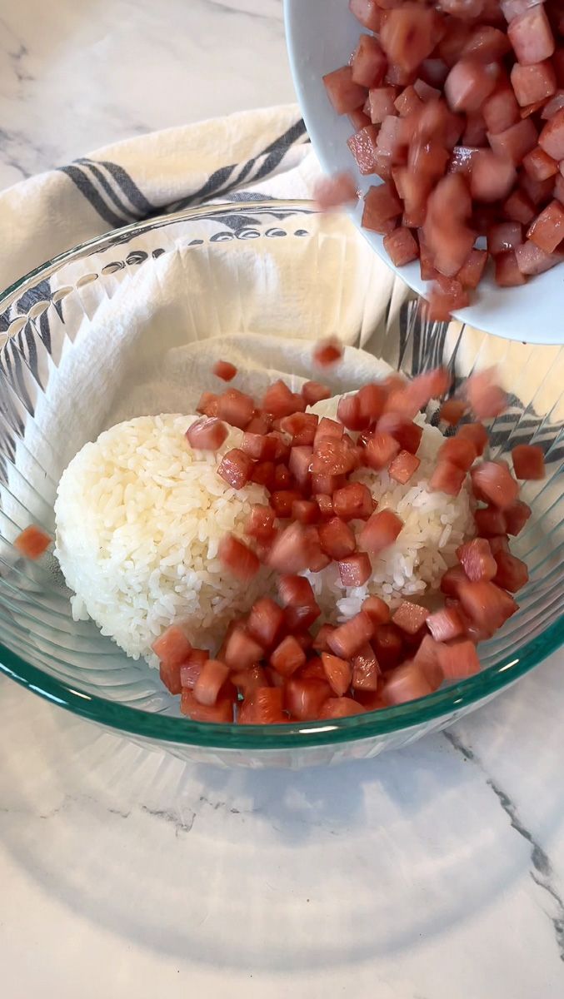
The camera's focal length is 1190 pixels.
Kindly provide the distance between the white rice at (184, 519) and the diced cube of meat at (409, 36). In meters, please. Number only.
0.183
